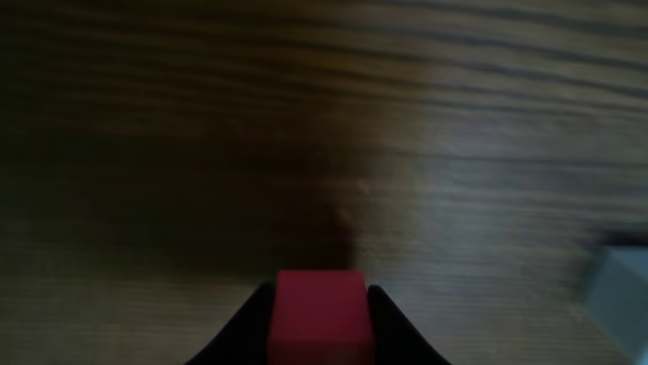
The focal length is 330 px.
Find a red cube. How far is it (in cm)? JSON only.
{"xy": [320, 325], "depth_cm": 7.7}
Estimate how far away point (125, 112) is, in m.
0.09
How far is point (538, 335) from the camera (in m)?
0.13
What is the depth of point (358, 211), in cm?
10.2
